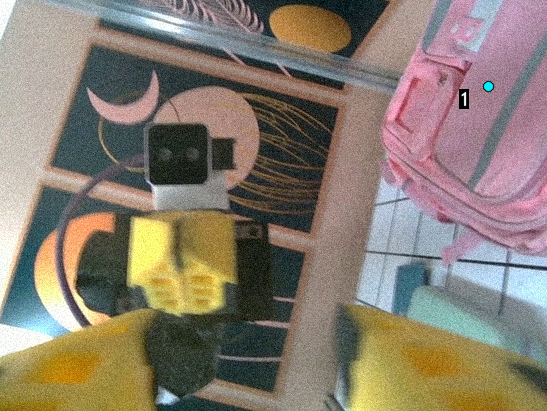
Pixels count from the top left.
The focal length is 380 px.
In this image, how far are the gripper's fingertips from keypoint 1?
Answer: 37.6 centimeters.
